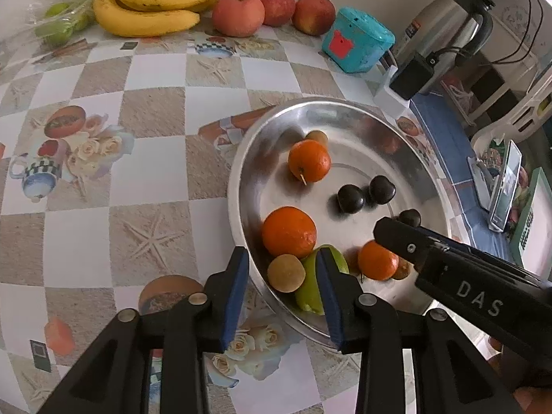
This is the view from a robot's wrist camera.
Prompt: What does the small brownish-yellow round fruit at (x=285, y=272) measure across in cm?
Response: 2.3cm

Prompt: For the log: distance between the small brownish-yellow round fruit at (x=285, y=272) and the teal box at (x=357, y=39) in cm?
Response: 31.0cm

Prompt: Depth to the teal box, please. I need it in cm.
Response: 27.7cm

